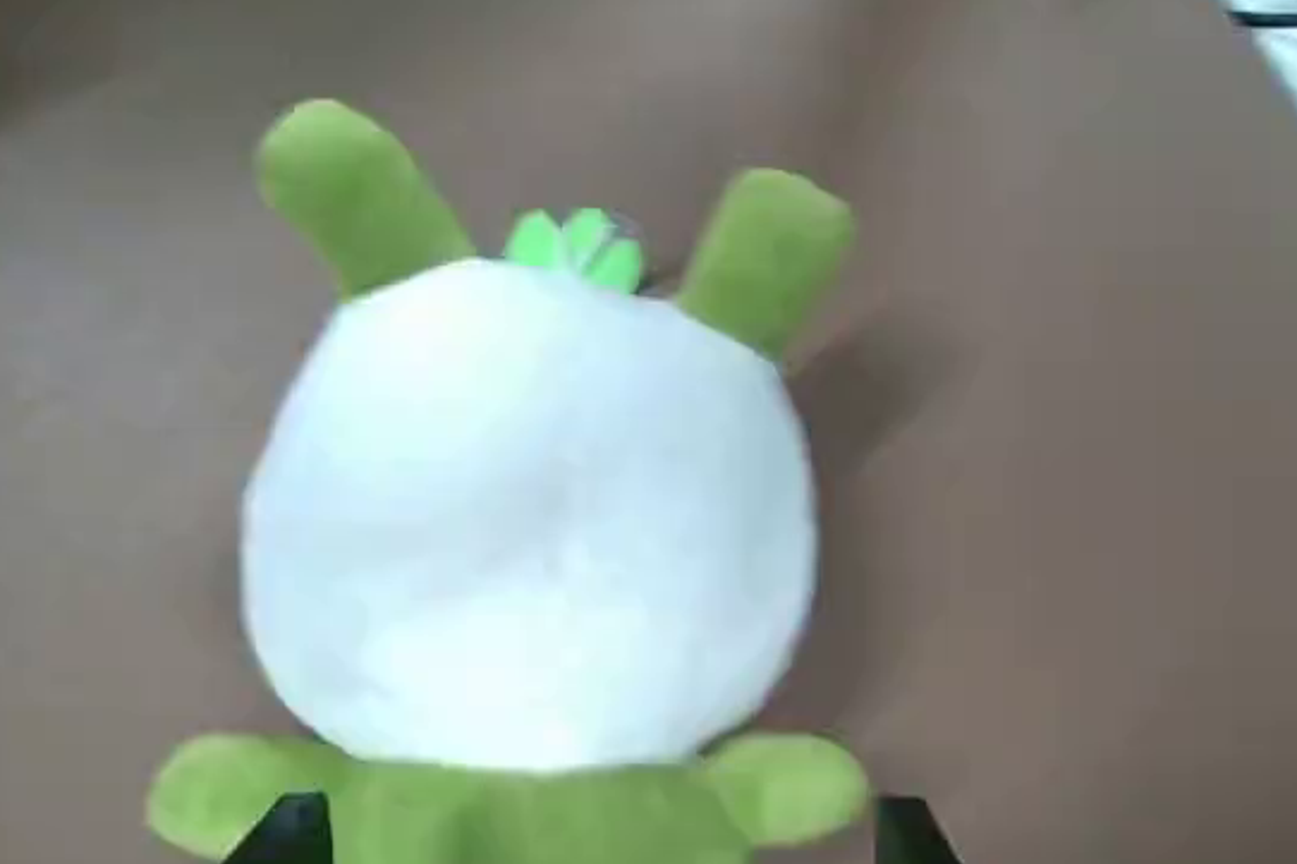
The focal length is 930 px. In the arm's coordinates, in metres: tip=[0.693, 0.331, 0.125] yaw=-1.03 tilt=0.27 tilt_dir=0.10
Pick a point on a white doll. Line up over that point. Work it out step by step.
White doll: at (532, 537)
Going straight down, the gripper lands at: (600, 767)
Offset right in the image ≈ -0.015 m
Offset up in the image ≈ 0.047 m
Image right, in the arm's axes = (cos(yaw), sin(yaw)) = (cos(-1.03), sin(-1.03)) = (0.515, -0.857)
Image up, in the arm's axes = (-sin(yaw), cos(yaw)) = (0.857, 0.515)
Move = offset right · image right + offset up · image up = -0.015 · (0.515, -0.857) + 0.047 · (0.857, 0.515) = (0.033, 0.037) m
Goal = tip + move = (0.693, 0.331) + (0.033, 0.037) = (0.726, 0.368) m
Distance to move = √(0.033² + 0.037²) = 0.050 m
Lined up before moving (within 0.02 m)? 0.050 ≥ 0.02, so no
